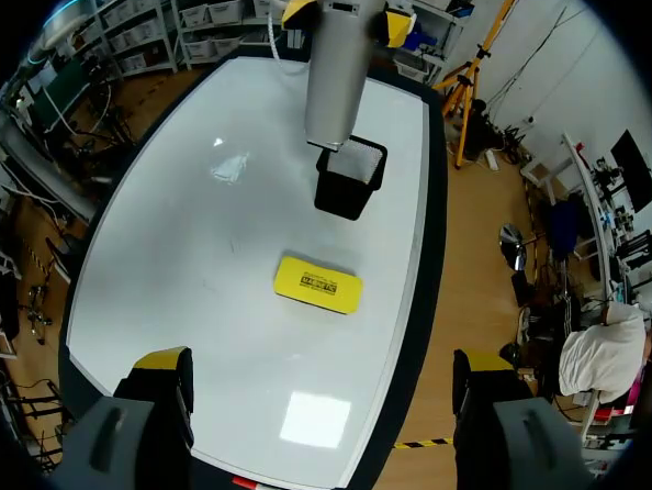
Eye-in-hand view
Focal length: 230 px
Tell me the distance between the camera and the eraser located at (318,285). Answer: About 0.286m.
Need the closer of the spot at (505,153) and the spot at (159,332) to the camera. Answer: The spot at (159,332).
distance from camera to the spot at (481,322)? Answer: About 1.142m.
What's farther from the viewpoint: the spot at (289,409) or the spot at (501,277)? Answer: The spot at (501,277).
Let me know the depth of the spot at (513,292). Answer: About 1.233m.
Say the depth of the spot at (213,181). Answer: About 0.347m.
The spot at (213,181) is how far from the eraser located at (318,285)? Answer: About 0.246m.
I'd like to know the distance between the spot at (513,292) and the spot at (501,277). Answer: About 0.176m.
